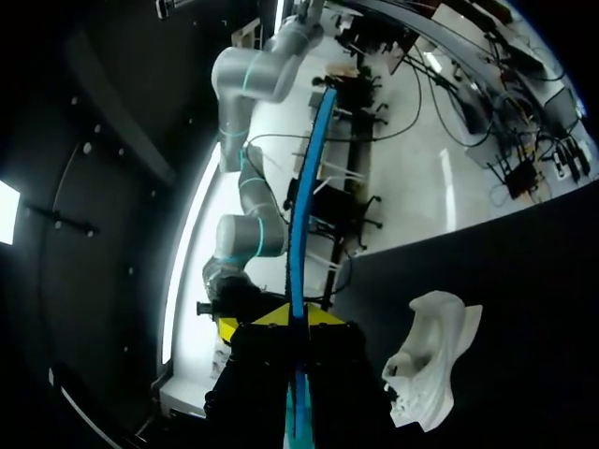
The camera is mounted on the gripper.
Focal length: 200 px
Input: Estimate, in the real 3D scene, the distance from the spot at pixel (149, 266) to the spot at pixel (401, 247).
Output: Approx. 11.7ft
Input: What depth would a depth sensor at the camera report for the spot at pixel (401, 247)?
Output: Approx. 1.6ft
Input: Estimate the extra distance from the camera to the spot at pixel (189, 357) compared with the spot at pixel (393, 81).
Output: Approx. 1.2ft
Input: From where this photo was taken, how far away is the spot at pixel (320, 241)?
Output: Approx. 10.6ft
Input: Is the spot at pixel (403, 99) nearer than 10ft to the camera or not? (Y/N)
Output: Y
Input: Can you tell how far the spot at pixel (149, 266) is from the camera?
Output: Approx. 8.5ft
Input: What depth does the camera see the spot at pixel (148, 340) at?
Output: Approx. 7.5ft
